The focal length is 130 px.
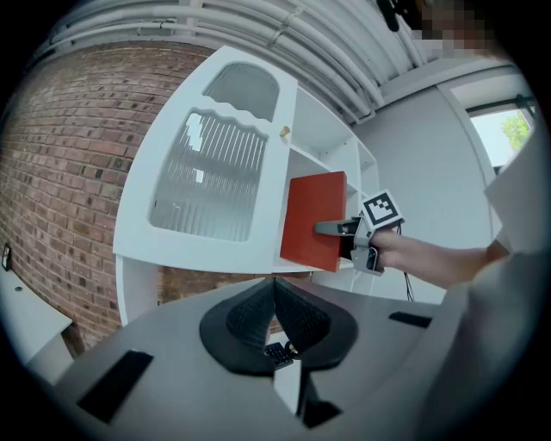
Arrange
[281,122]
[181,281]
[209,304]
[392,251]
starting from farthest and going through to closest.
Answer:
[181,281] > [281,122] > [392,251] > [209,304]

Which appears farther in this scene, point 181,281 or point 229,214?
point 181,281

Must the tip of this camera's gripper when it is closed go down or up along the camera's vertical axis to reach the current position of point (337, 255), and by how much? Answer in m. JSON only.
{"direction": "down", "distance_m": 0.033}

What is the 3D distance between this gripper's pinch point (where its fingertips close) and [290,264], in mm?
229

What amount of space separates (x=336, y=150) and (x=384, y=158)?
0.752 metres

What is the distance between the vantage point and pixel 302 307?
0.242ft

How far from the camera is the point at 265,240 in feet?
0.853

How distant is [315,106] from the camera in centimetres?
44.6

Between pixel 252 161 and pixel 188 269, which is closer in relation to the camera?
pixel 188 269

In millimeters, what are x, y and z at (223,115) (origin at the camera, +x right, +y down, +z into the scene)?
(-110, -219, 223)

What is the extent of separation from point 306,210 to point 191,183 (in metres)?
0.286

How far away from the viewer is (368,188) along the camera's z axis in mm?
734

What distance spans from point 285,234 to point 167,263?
30.3 cm

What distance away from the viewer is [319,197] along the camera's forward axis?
0.337m

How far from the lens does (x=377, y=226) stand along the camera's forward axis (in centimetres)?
20.4

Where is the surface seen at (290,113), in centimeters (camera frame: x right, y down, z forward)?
(4.4, -30.3, 31.1)

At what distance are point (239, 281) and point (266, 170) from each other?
0.489 metres

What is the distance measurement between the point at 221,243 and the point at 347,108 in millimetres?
1513

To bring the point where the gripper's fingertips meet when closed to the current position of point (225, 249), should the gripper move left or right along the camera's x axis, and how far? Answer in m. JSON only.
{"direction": "left", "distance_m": 0.097}

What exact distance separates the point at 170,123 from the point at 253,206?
9.28 inches

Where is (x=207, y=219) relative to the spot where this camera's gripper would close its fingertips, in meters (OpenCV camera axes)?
(-0.129, -0.052, 0.108)

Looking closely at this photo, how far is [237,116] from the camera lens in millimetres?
237

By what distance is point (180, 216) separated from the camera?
0.196 meters

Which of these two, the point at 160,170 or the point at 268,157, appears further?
the point at 268,157

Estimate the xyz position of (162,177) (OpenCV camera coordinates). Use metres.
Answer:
(-0.196, -0.072, 0.178)

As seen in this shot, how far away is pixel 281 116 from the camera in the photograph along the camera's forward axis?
11.59 inches

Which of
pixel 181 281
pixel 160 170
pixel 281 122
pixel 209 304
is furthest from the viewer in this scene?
pixel 181 281
